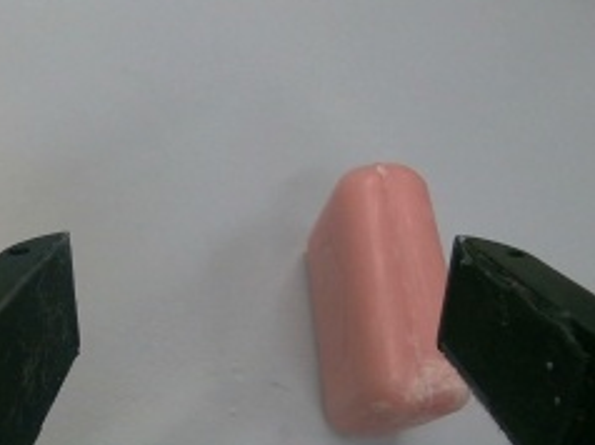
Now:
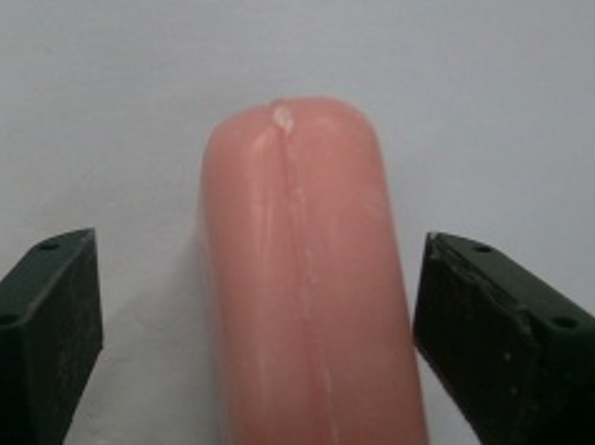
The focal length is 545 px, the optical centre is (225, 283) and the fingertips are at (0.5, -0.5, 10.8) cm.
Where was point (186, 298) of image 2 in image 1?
[296, 294]
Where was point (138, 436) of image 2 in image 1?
[264, 375]
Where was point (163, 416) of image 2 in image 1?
[281, 362]
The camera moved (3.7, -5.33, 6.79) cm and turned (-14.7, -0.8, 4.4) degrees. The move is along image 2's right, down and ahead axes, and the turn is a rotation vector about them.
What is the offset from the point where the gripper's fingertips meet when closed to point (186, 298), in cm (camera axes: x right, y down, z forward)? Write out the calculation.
In image 1: (296, 294)
Lens distortion: small
Corrected for the turn = (296, 294) rotated by (14.7, 0.8, -4.4) degrees = (301, 146)
Parallax in y = 146 - 298 = -152 px
Pixels from centre = 146 - 283 = -137 px
Depth = (focal length * move down - pixels from centre * move ahead) / parallax = (545 * (-5.33) - (-137) * 6.79) / (-152) = (-2904.85 - (-930.23)) / (-152) = -1974.62 / (-152) = 13.0 cm
Right of the camera = (x - centre x) * depth / focal length = (186 - 225) * 13.0 / 545 = -0.9 cm
Down from the camera = (y - centre y) * depth / focal length = (298 - 283) * 13.0 / 545 = 0.4 cm
Offset = (right, down, depth) - fingertips = (-0.9, 0.4, 13.0) - (0.5, -0.5, 10.8) = (-1.4, 0.9, 2.2) cm
Would the fingertips close on that exact spot? no
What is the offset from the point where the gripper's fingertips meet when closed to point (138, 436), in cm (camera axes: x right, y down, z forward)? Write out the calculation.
In image 1: (264, 375)
Lens distortion: small
Corrected for the turn = (264, 375) rotated by (14.7, 0.8, -4.4) degrees = (273, 231)
Parallax in y = 231 - 436 = -205 px
Pixels from centre = 231 - 283 = -52 px
Depth = (focal length * move down - pixels from centre * move ahead) / parallax = (545 * (-5.33) - (-52) * 6.79) / (-205) = (-2904.85 - (-353.08)) / (-205) = -2551.77 / (-205) = 12.4 cm
Right of the camera = (x - centre x) * depth / focal length = (138 - 225) * 12.4 / 545 = -2.0 cm
Down from the camera = (y - centre y) * depth / focal length = (436 - 283) * 12.4 / 545 = 3.5 cm
Offset = (right, down, depth) - fingertips = (-2.0, 3.5, 12.4) - (0.5, -0.5, 10.8) = (-2.5, 4.0, 1.6) cm
Would the fingertips close on that exact spot? no
